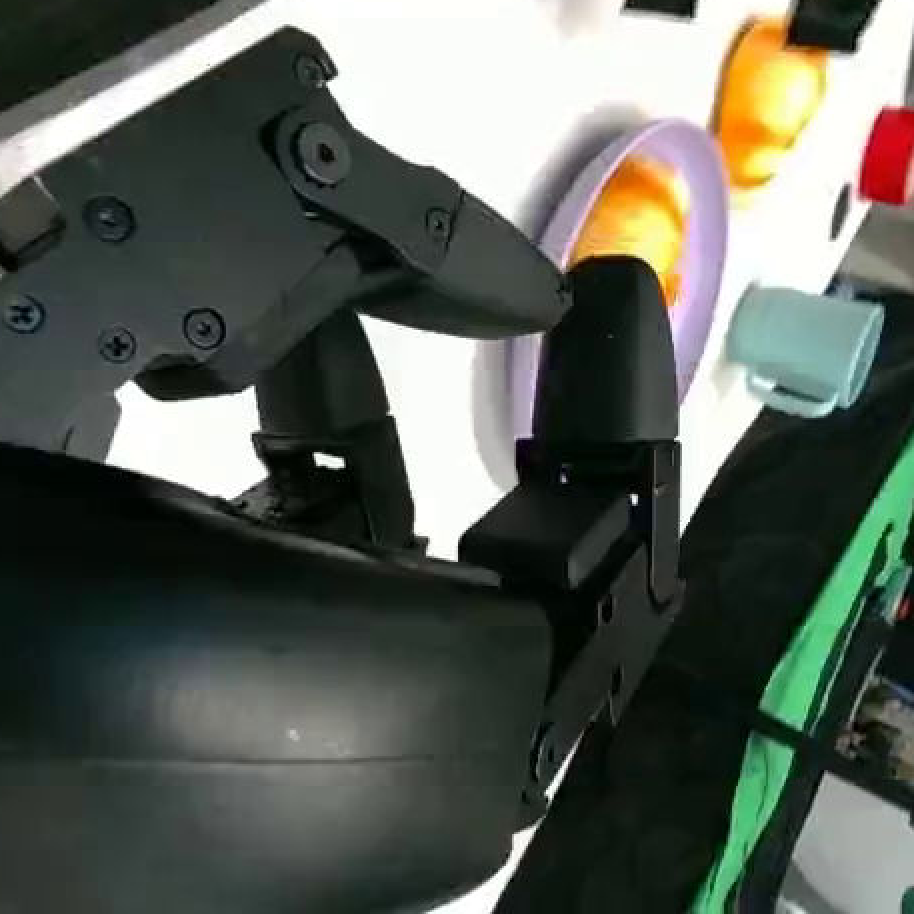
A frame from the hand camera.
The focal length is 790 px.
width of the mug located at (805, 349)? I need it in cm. 11.3 cm
